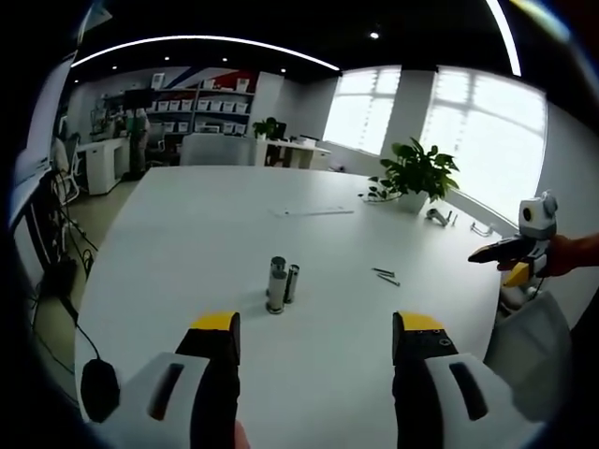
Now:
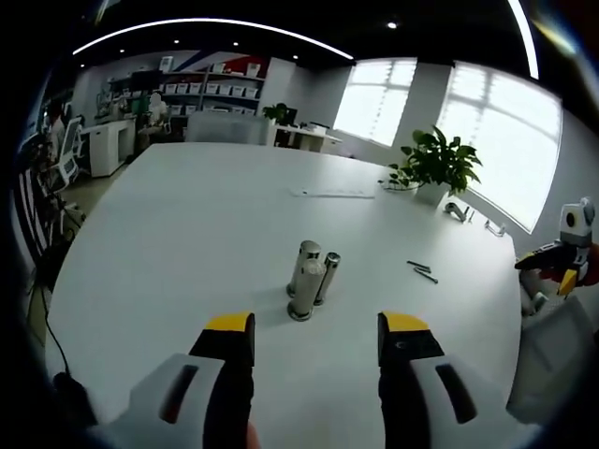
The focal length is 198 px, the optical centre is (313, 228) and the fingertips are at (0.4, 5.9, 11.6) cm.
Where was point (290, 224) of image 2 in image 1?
[271, 242]
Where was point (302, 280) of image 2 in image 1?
[274, 285]
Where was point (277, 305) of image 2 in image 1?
[258, 304]
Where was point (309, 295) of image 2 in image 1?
[279, 295]
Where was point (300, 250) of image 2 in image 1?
[271, 264]
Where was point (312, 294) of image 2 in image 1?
[281, 294]
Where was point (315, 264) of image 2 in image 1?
[282, 273]
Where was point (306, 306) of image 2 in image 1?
[278, 303]
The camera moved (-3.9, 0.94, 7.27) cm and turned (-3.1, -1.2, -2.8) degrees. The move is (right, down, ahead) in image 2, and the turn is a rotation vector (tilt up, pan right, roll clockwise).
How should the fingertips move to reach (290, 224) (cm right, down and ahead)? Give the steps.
In image 1: (271, 242)
Lens distortion: small
Corrected for the turn = (271, 242) rotated by (3.1, 1.2, 2.8) degrees = (275, 229)
Parallax in x = 275 - 290 = -15 px
Pixels from centre = 275 - 313 = -38 px
Depth = (focal length * move right - pixels from centre * move ahead) / parallax = (198 * (-3.9) - (-38) * 7.27) / (-15) = (-772.2 - (-276.26)) / (-15) = -495.94 / (-15) = 33.1 cm
Right of the camera = (x - centre x) * depth / focal length = (290 - 313) * 33.1 / 198 = -3.8 cm
Down from the camera = (y - centre y) * depth / focal length = (224 - 228) * 33.1 / 198 = -0.7 cm
Offset = (right, down, depth) - fingertips = (-3.8, -0.7, 33.1) - (0.4, 5.9, 11.6) = (-4.2, -6.6, 21.5) cm
Would closing now pinch that exact spot? no
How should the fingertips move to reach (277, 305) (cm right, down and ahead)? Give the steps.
In image 1: (258, 304)
Lens distortion: too large to triangulate
Estimated depth: about 18.9 cm
Right of the camera: about -3.7 cm
Down from the camera: about 7.9 cm
Offset = (right, down, depth) - fingertips = (-3.7, 7.9, 18.9) - (0.4, 5.9, 11.6) = (-4.1, 2.0, 7.3) cm
Would closing now pinch that exact spot? no
